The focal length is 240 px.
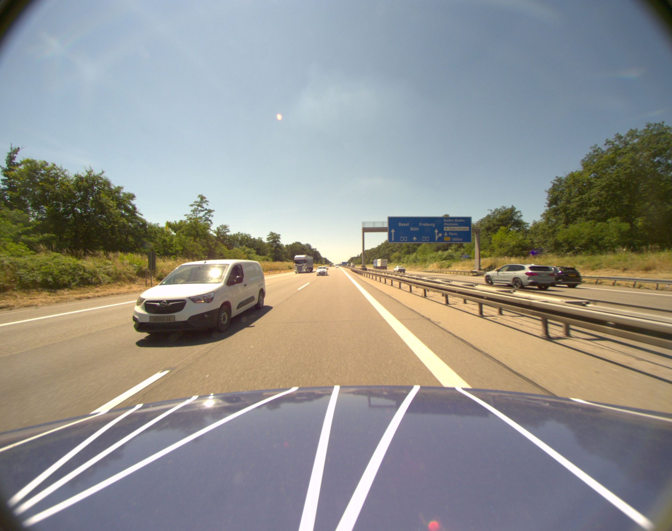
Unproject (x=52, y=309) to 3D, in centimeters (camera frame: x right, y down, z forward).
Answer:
(-1319, 193, 1093)

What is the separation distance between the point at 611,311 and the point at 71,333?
1703 cm

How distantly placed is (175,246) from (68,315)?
29.5 m

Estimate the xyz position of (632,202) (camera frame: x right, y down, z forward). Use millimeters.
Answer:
(33079, -7281, 26391)

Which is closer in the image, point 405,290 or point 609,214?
point 405,290

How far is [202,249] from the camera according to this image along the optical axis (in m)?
40.2

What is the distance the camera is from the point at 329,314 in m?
7.86

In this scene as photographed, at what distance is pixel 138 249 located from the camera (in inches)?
1268

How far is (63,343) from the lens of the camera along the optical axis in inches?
220

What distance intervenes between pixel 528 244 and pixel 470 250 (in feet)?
39.2

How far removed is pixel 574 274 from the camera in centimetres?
1191

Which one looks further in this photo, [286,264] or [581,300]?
[286,264]

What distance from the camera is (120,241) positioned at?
30302 millimetres

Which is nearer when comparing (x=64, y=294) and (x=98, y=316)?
(x=98, y=316)

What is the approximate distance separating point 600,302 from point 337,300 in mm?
11754

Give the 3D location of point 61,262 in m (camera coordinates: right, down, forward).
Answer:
(-16.88, -0.35, 14.45)

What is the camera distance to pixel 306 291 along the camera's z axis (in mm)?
15073

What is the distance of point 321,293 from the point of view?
1353 centimetres

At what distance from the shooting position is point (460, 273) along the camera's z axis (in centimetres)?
4456

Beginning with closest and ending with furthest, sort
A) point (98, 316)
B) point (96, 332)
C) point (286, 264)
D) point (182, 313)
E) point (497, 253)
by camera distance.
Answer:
point (182, 313)
point (96, 332)
point (98, 316)
point (497, 253)
point (286, 264)

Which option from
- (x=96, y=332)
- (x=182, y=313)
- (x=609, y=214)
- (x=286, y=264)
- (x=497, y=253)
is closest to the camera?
(x=182, y=313)

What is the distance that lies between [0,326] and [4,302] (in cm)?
515

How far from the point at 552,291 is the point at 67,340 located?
22.0 meters
